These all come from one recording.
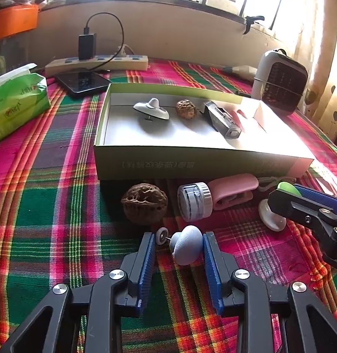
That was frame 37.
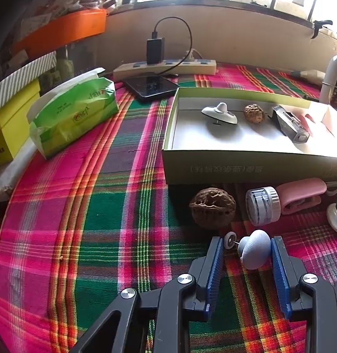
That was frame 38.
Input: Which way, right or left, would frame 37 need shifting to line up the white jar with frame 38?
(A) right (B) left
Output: A
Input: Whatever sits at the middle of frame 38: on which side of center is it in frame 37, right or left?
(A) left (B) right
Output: A
